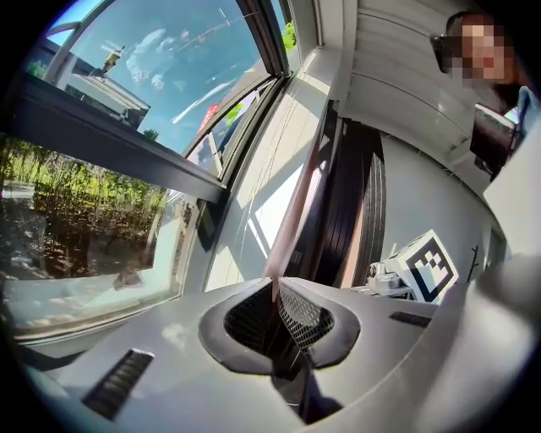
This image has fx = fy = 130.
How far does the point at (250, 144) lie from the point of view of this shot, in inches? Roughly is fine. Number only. 21
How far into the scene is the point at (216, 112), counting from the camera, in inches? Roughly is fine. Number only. 22
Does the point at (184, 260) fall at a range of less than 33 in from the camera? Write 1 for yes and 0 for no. 1
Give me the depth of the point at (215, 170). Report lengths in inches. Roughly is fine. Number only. 22
